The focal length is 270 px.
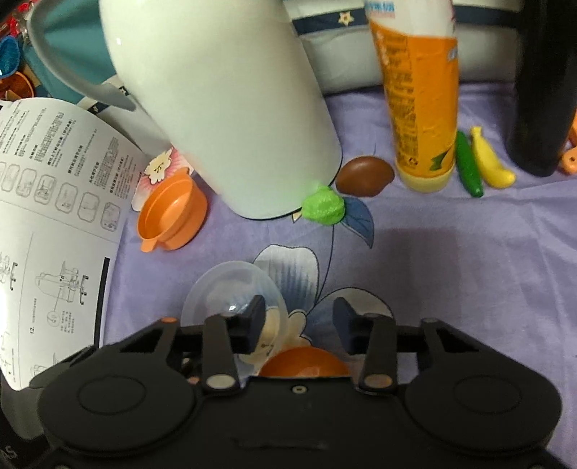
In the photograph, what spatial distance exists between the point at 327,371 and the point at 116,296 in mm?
295

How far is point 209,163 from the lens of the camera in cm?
21.0

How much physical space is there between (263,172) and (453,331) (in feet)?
0.60

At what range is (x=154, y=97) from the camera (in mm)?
145

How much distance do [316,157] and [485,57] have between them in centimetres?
22.1

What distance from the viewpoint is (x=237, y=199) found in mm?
249

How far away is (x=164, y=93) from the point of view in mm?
142

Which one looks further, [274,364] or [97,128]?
[97,128]

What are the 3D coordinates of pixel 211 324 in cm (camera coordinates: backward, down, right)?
(-8.5, 2.9, -3.0)

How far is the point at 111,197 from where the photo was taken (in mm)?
346

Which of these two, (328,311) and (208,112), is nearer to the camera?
(208,112)

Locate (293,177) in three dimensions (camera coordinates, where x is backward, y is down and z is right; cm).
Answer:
(-22.5, -5.2, -0.4)

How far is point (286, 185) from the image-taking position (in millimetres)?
229

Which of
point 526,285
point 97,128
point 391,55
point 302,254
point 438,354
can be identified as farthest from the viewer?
point 97,128

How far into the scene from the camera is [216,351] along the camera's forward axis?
68 millimetres

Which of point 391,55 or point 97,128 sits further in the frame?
point 97,128

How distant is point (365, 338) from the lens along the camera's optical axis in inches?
3.62

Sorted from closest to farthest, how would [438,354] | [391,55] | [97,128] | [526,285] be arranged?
[438,354] < [391,55] < [526,285] < [97,128]

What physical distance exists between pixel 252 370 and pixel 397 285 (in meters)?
0.13

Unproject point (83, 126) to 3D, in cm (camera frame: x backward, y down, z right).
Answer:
(-30.0, -18.2, -34.7)

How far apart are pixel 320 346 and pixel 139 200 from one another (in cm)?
33.6

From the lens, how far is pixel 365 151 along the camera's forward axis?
0.26 m
